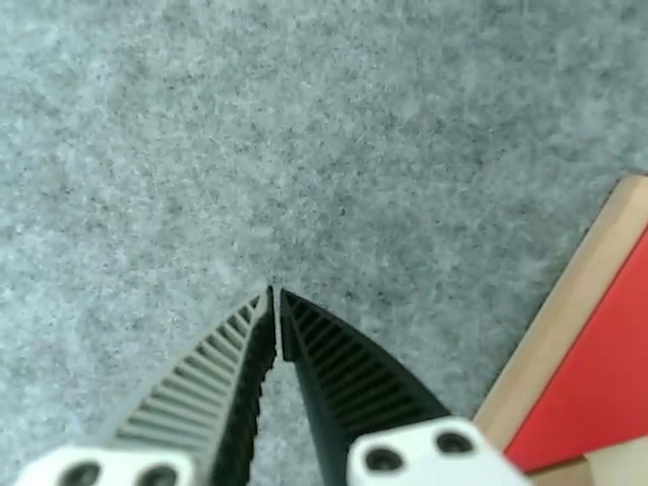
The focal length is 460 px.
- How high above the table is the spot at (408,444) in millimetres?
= 78
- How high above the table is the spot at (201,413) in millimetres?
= 68
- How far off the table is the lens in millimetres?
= 148
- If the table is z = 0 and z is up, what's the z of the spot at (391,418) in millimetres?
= 70
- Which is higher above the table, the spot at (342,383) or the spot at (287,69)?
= spot at (342,383)
